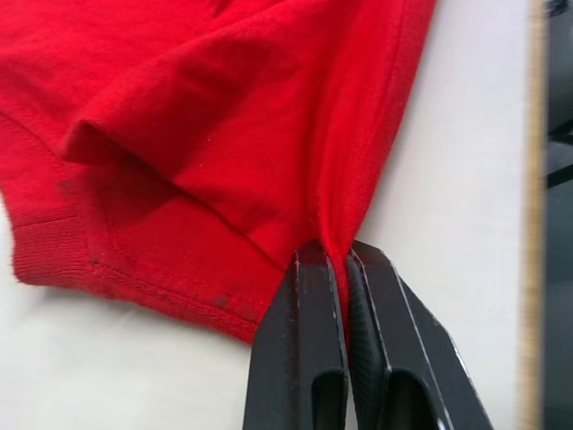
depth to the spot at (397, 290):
2.7 in
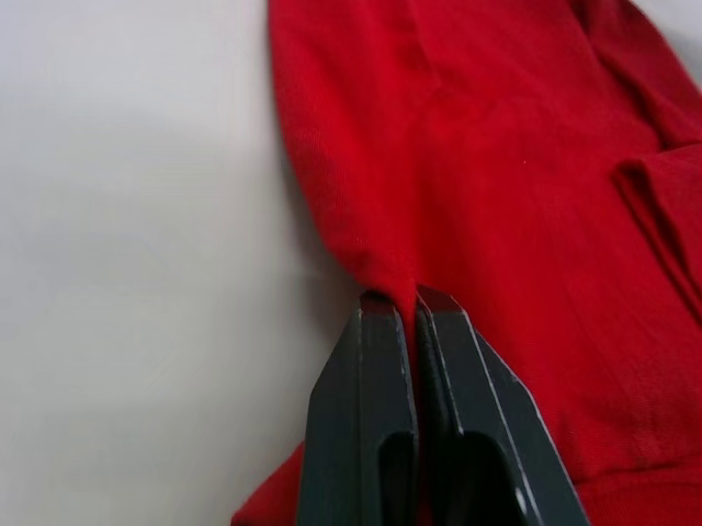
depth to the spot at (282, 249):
4.4 in
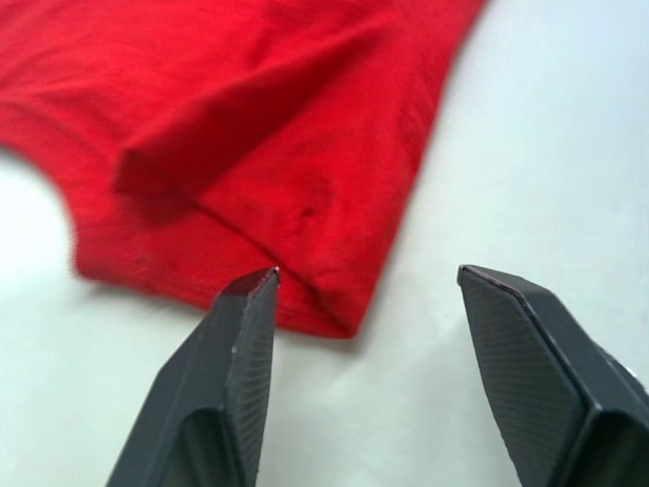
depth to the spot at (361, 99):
5.2 in
